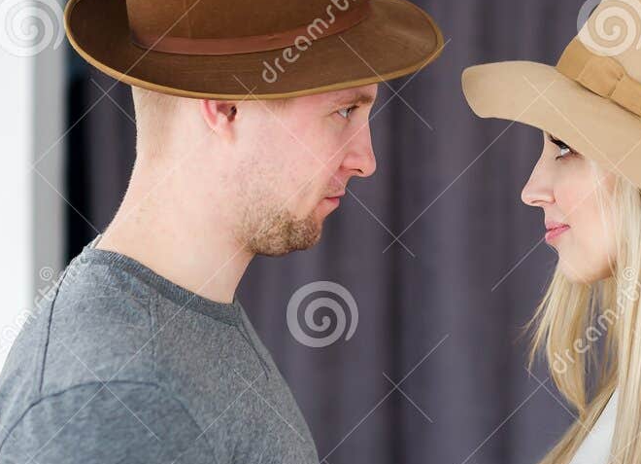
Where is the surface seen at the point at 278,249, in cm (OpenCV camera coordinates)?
(-4, 2, 107)

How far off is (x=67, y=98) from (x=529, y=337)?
45.3 inches

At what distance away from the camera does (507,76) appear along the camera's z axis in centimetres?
118

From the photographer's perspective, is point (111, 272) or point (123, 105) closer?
point (111, 272)

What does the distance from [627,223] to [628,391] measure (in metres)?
0.16

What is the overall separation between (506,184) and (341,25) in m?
1.47

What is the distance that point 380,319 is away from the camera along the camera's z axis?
2563mm

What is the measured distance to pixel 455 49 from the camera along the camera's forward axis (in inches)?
97.9

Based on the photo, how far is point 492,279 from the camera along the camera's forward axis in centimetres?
254

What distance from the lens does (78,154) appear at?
8.53 feet

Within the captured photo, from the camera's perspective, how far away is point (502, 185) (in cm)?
251

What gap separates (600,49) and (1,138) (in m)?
1.38

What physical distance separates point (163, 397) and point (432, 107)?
170cm

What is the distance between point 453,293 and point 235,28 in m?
1.59

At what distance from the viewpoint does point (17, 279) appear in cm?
222

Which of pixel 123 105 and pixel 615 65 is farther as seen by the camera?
pixel 123 105

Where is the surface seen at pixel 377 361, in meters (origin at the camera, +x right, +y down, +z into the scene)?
(0.13, 0.29, 2.58)

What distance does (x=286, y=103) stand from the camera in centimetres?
105

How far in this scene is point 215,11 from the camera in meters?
1.02

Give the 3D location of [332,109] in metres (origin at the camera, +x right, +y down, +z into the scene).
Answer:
(0.01, -0.12, 1.07)
